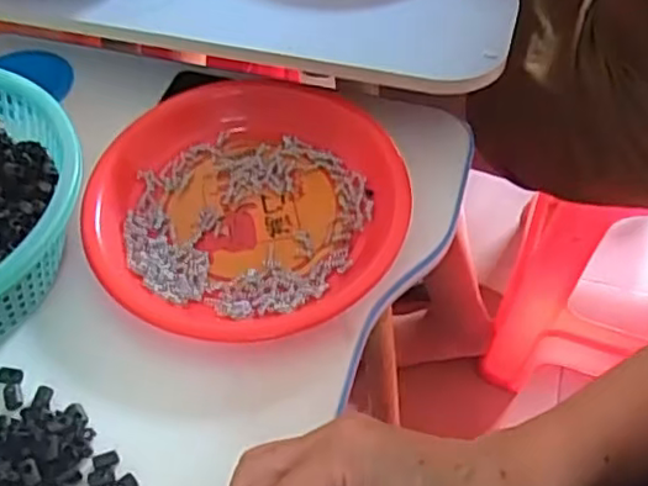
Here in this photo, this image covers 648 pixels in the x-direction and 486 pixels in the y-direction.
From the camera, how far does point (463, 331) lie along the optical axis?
1.204 m

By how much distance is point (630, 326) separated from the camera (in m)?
1.422

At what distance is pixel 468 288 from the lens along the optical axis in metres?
1.205

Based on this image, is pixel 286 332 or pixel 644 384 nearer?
pixel 644 384

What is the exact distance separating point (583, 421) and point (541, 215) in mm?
910

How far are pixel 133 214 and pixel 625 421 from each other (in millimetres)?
363

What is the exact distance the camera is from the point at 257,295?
50.9cm

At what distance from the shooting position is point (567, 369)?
3.656 ft

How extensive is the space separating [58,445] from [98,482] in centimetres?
3.2

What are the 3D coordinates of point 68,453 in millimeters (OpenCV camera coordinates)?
(-150, 124, 435)

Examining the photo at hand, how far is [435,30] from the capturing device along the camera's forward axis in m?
0.593

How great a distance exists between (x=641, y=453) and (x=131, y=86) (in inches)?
22.09

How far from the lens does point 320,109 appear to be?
592 millimetres

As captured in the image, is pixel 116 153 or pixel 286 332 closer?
pixel 286 332

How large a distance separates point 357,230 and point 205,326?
132 mm

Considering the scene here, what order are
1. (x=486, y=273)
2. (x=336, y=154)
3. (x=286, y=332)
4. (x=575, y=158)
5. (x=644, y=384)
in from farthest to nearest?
(x=486, y=273)
(x=575, y=158)
(x=336, y=154)
(x=286, y=332)
(x=644, y=384)

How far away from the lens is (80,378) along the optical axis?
0.476 m

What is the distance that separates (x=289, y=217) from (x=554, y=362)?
70.1 centimetres

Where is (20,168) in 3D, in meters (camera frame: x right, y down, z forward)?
(-0.220, -0.054, 0.536)

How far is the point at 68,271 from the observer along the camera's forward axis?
20.12 inches

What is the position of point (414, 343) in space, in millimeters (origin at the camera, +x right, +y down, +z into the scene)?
(141, 158, 1187)

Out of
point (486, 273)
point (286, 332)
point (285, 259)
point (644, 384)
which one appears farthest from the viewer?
point (486, 273)

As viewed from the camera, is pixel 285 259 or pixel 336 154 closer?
pixel 285 259
